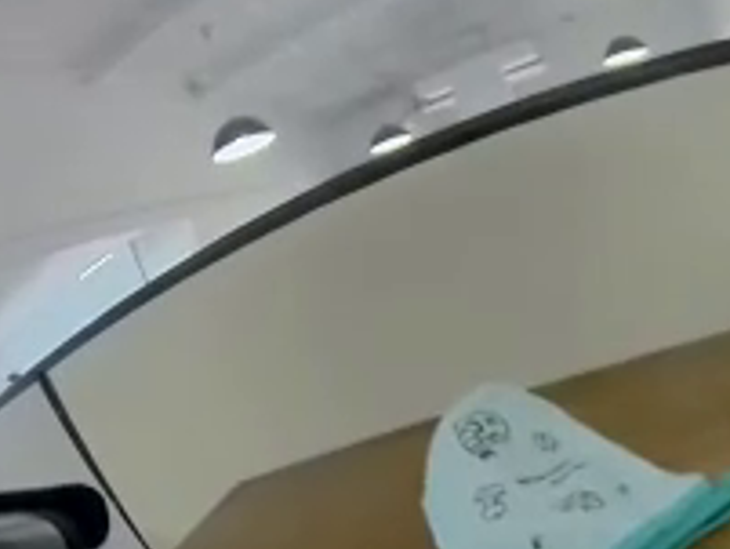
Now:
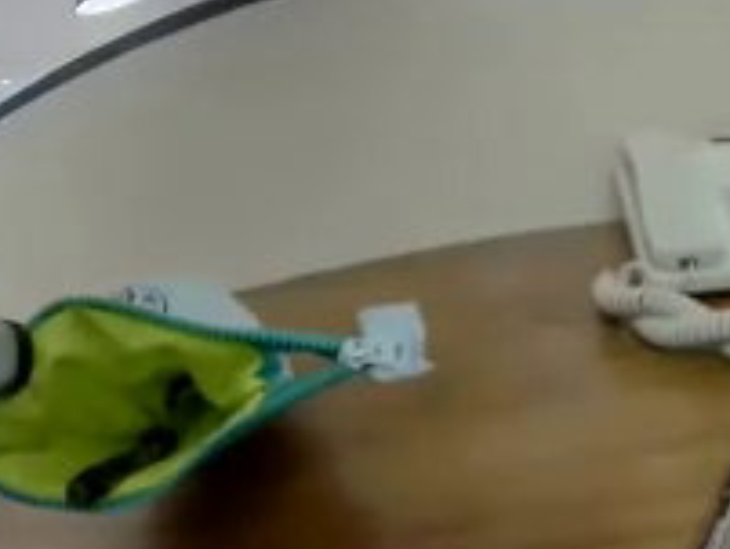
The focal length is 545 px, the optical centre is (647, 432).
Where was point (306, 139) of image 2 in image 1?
[484, 281]
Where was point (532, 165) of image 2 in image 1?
[692, 279]
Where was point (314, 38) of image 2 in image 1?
[479, 189]
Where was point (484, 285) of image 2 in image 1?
[675, 400]
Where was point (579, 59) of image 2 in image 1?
[722, 177]
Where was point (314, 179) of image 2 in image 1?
[495, 315]
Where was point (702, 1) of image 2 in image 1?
out of view
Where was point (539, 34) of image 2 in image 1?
[683, 159]
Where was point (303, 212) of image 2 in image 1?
[487, 345]
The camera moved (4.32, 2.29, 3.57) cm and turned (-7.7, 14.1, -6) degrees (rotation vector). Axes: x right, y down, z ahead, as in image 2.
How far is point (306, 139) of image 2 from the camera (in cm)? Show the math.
In image 1: (484, 281)
Lens distortion: too large to triangulate
Estimated depth ≈ 41.2 cm
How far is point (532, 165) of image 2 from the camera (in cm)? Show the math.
In image 1: (692, 279)
Lens distortion: too large to triangulate
Estimated depth ≈ 47.1 cm
